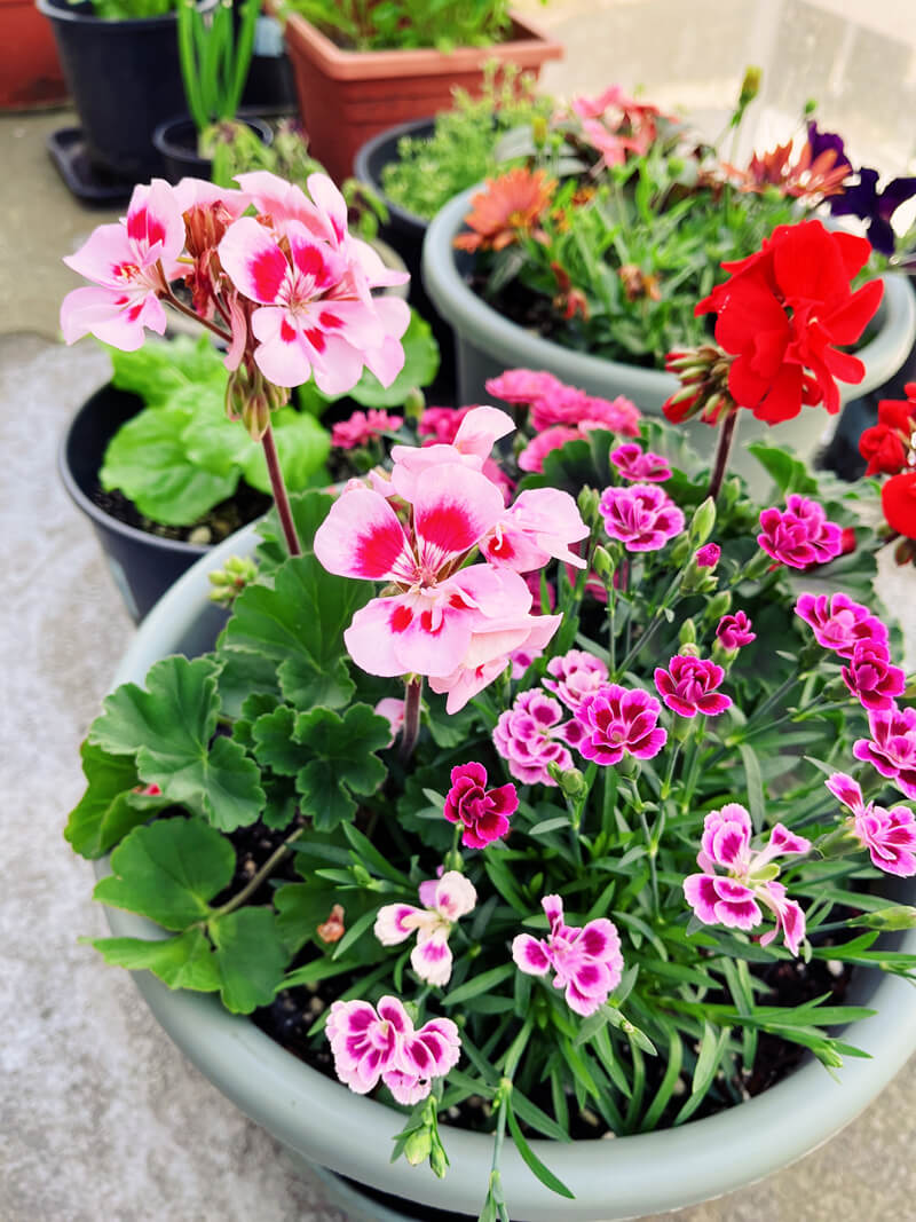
The physical width of the red geranium flower seen at (x=794, y=320) comes out to 0.079 m.
At full length, the pink geranium flower cluster seen at (x=247, y=278) measures close to 0.123 m.
Physically, the black plastic nursery pot seen at (x=409, y=238) is about 0.216 m in length.
Out of the pot drainage tray seen at (x=86, y=171) and the pink geranium flower cluster seen at (x=247, y=278), the one further from the camera is the pot drainage tray.
